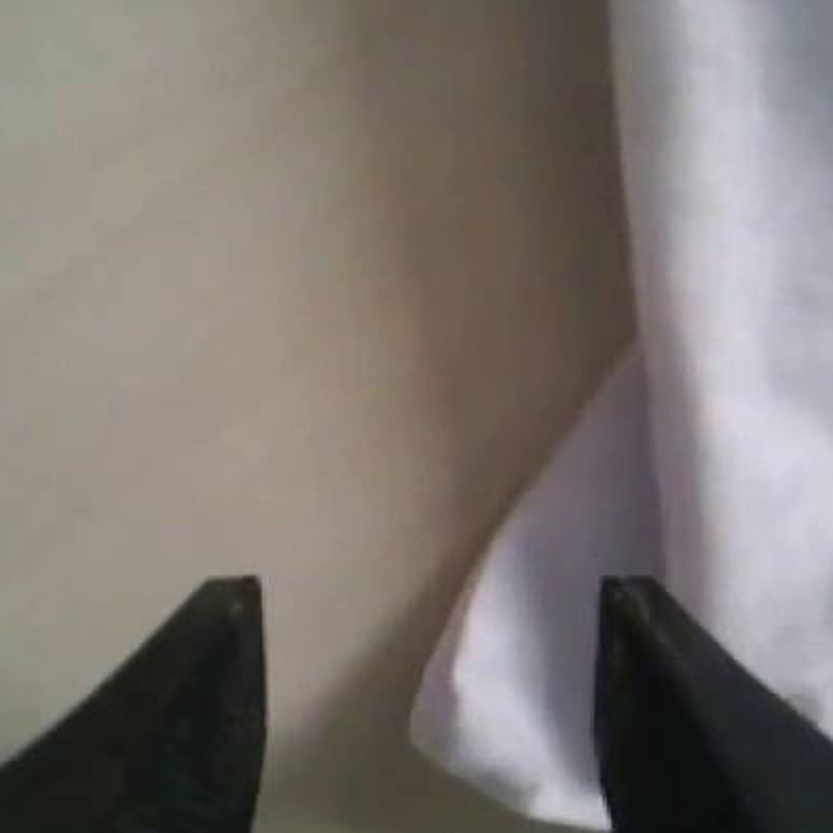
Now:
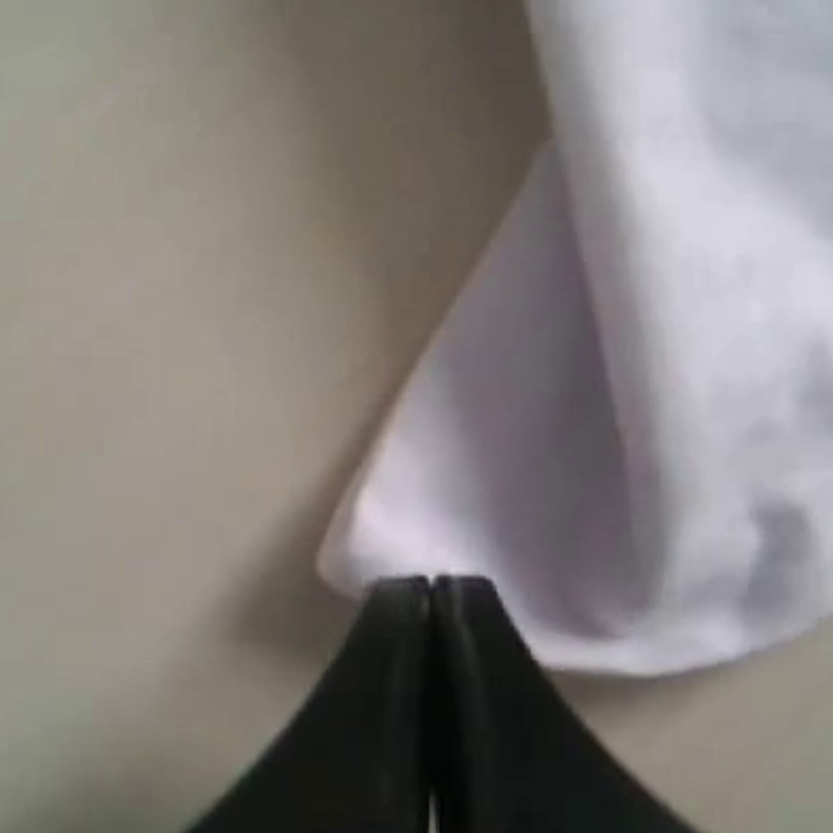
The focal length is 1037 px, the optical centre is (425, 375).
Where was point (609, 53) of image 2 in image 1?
[703, 315]
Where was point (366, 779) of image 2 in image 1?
on the gripper
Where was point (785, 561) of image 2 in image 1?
hidden
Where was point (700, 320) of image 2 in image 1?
[755, 538]
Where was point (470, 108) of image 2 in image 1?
[566, 328]
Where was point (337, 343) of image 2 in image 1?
[432, 523]
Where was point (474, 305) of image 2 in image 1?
[554, 498]
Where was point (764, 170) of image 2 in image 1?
[815, 409]
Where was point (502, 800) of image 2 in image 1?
on the gripper
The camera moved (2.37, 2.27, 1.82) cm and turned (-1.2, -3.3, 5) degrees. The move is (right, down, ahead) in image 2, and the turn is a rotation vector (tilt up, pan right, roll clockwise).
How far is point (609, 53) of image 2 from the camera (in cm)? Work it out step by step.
In image 1: (703, 315)
Lens distortion: small
With the camera's turn undone = (703, 315) rotated by (1.2, 3.3, -5) degrees = (761, 265)
Disparity in y = 265 - 53 = 212 px
Pixels from centre = 265 - 375 = -110 px
Depth = (focal length * move down - pixels from centre * move ahead) / disparity = (1037 * 2.27 - (-110) * 1.82) / 212 = (2353.99 - (-200.2)) / 212 = 2554.19 / 212 = 12.0 cm
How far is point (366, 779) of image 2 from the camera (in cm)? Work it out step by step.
In image 1: it moves with the camera, so can't triangulate
Depth ~ 7.6 cm
